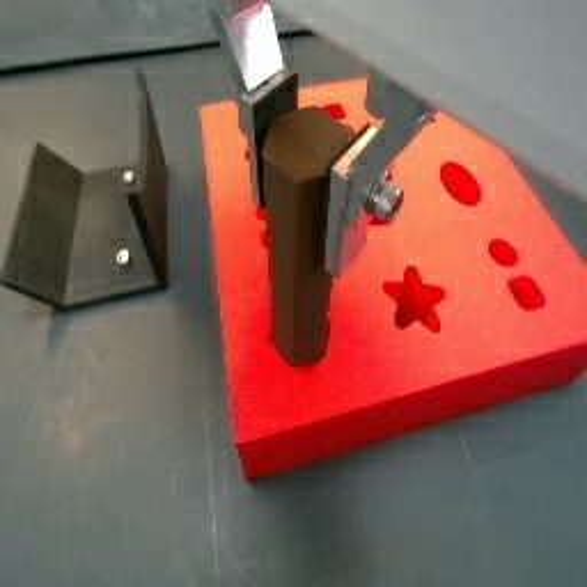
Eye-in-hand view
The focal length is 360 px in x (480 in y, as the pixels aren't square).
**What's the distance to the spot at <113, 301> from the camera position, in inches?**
About 10.8 inches from the camera.

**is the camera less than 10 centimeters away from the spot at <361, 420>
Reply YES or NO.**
NO

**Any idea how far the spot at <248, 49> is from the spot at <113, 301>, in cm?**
Roughly 20.3 centimeters in a straight line.

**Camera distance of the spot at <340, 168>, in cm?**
Close to 11.4 centimeters.

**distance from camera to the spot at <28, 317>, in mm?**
About 267 millimeters from the camera.

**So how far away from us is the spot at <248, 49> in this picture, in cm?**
The camera is 12.6 centimeters from the spot at <248, 49>.

